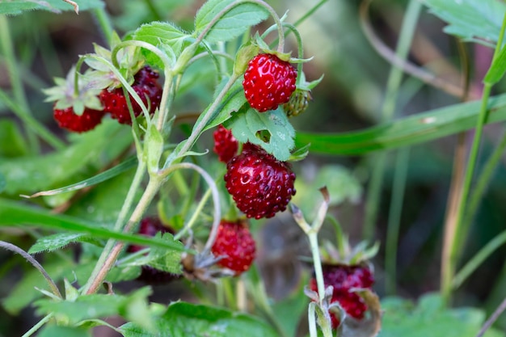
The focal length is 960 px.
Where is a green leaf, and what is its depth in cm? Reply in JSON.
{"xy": [99, 307], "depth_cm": 16.2}
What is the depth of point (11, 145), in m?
0.331
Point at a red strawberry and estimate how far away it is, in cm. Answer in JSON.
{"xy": [259, 183], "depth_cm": 19.7}
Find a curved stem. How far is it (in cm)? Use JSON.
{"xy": [120, 246], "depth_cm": 19.1}
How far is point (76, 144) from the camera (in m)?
0.294
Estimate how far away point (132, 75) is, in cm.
20.4
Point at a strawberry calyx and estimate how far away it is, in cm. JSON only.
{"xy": [73, 96], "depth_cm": 22.3}
